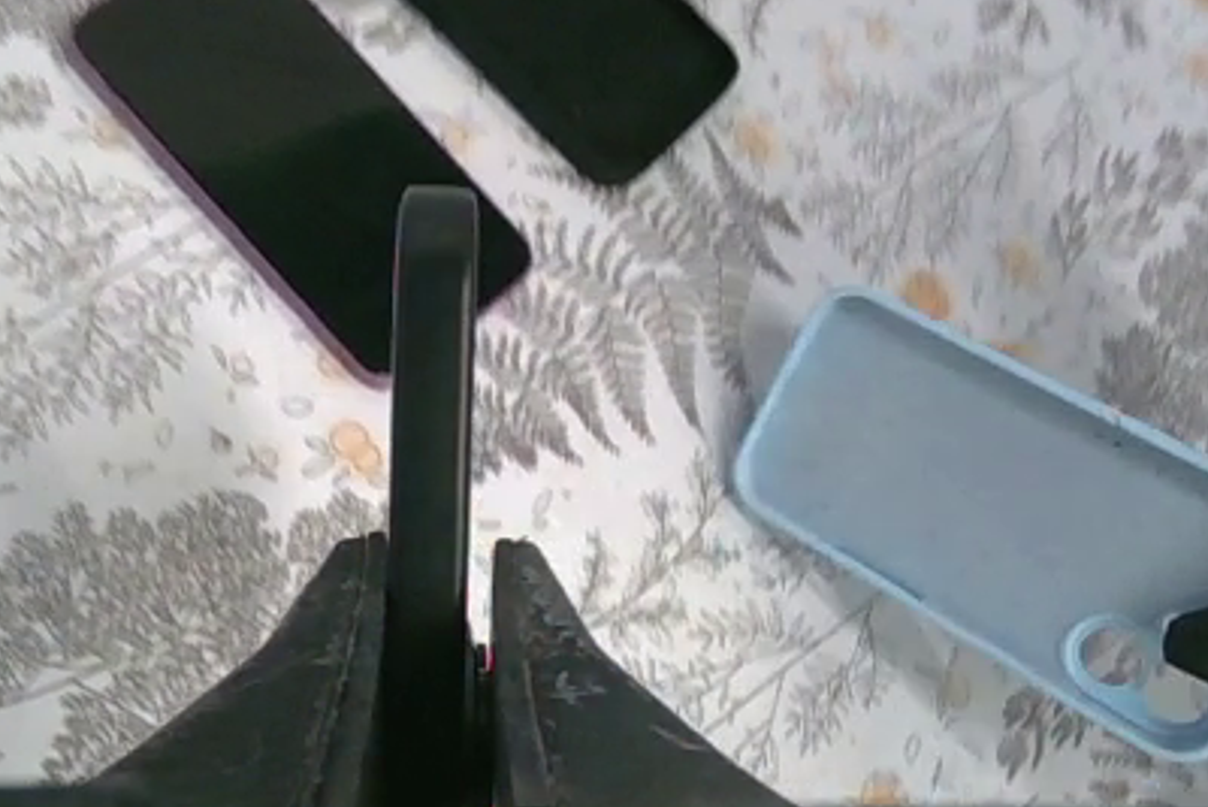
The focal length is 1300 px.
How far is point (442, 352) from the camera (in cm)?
13.2
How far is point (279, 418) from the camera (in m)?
0.373
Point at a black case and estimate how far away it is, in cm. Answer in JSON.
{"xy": [523, 16], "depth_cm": 43.2}
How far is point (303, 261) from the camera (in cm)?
38.1
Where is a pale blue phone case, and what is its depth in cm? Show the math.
Position in the image: (992, 500)
Endpoints: (774, 382), (1190, 609)
Apparent span = √((1190 − 774)² + (609 − 382)²) = 474 px
Real span ≈ 12.8 cm
Distance = focal length × real span ÷ apparent span = 1300 × 12.8 ÷ 474 = 35.1 cm
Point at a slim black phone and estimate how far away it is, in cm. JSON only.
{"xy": [433, 318], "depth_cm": 13.3}
